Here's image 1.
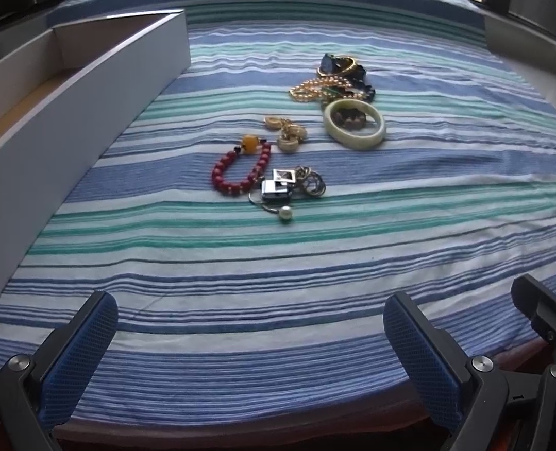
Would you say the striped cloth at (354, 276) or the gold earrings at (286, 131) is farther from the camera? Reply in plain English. The gold earrings is farther.
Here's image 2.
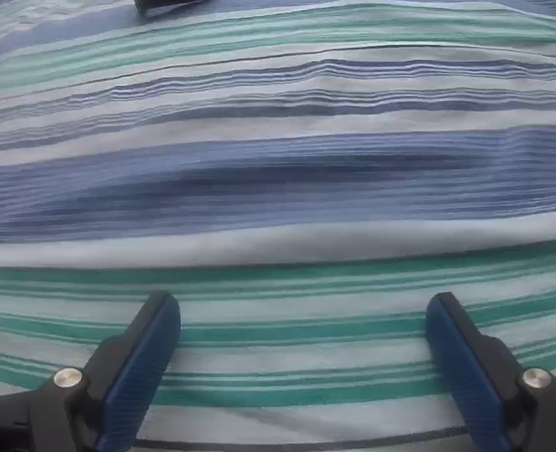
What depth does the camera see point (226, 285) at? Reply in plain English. Estimated at 134 millimetres.
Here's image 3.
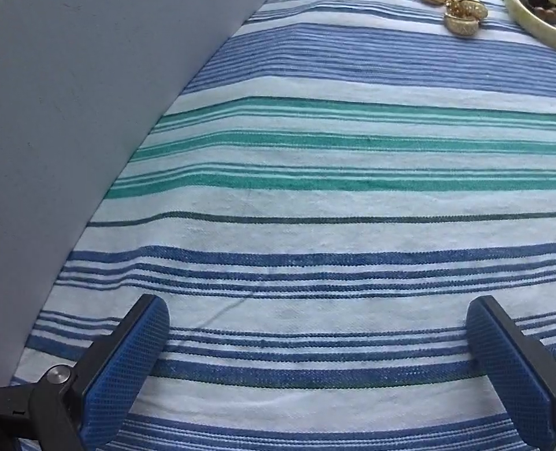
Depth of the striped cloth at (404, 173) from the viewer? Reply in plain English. Close to 137 millimetres.
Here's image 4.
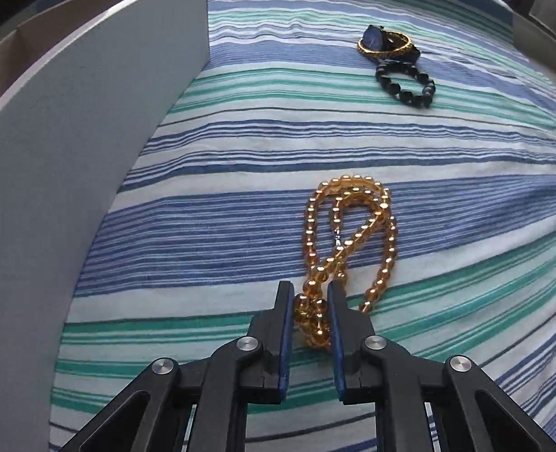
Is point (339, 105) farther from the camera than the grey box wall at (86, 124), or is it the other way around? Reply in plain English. I think point (339, 105).
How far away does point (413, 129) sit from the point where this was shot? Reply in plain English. Somewhere near 198 millimetres.
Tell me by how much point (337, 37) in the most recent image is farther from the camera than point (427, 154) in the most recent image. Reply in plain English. About 95 millimetres further away.
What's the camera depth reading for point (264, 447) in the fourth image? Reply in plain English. Approximately 96 millimetres.
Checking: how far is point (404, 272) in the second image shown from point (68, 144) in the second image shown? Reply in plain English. About 174 millimetres, straight-line.
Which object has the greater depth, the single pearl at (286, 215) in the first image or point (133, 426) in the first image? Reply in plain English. The single pearl at (286, 215) in the first image, by depth.
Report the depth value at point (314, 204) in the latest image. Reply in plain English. 155 millimetres, roughly.
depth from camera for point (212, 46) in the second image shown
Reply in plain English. Roughly 233 millimetres from the viewpoint.
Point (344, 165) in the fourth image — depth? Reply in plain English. Somewhere near 174 millimetres.
